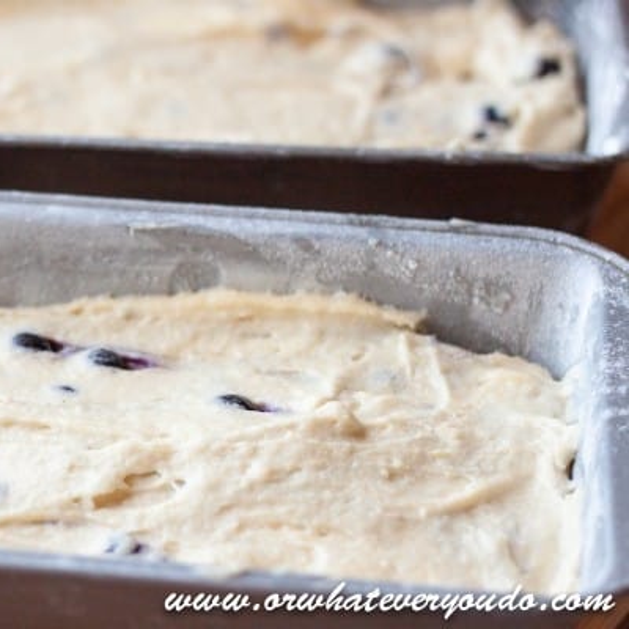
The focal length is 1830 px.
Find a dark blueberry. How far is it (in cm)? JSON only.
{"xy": [118, 360], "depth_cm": 46.5}
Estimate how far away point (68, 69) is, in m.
0.59
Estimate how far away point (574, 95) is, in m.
0.56
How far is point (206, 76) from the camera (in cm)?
58.4
